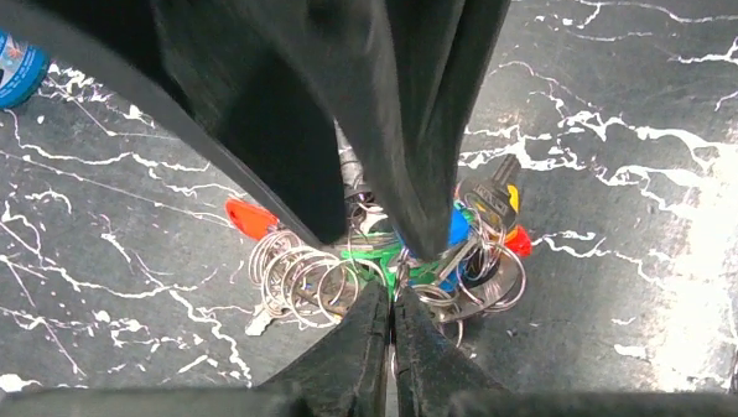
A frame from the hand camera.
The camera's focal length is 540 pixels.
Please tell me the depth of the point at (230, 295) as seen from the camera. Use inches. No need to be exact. 11 inches
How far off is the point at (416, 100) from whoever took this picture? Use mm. 95 millimeters
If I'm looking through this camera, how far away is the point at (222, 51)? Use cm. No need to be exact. 11 centimeters
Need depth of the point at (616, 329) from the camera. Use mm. 221 millimeters
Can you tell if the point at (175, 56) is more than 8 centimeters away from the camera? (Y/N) Y
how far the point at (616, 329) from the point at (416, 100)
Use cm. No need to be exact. 17 centimeters
